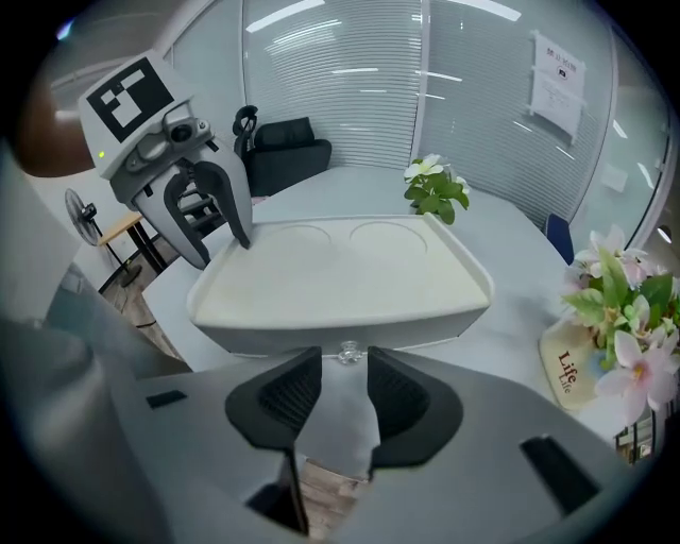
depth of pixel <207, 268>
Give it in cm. Approximately 11.8 centimeters.
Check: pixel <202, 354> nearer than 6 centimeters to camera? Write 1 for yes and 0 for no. 0
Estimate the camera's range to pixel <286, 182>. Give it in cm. Roughly 79.6 centimeters.
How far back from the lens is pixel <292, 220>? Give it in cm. Approximately 19.2 centimeters.
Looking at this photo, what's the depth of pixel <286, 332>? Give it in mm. 101 millimeters, roughly.
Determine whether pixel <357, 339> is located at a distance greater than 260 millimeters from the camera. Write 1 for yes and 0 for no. 0
